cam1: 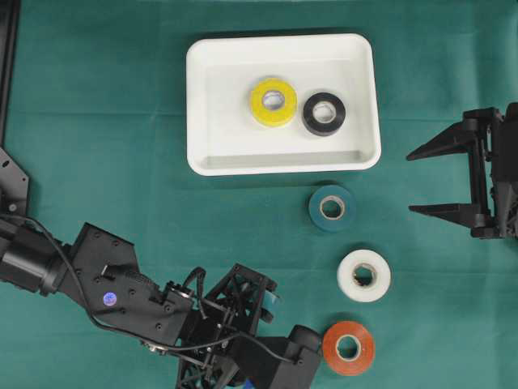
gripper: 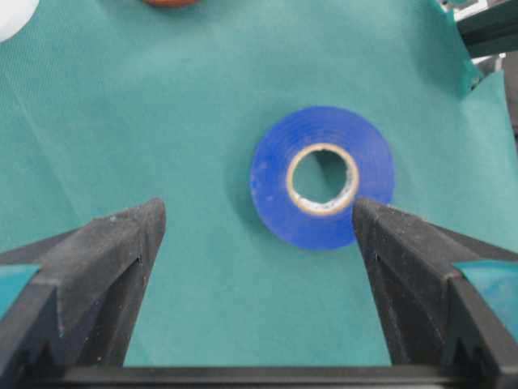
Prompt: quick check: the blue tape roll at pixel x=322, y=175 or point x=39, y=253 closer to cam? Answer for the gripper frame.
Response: point x=39, y=253

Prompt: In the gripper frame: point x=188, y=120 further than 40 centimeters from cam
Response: no

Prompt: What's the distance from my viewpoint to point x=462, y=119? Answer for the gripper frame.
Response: approx. 28.0 centimeters

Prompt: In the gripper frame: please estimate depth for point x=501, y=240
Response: approx. 29.0 centimeters

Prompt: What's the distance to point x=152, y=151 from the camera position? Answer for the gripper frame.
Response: approx. 28.4 centimeters

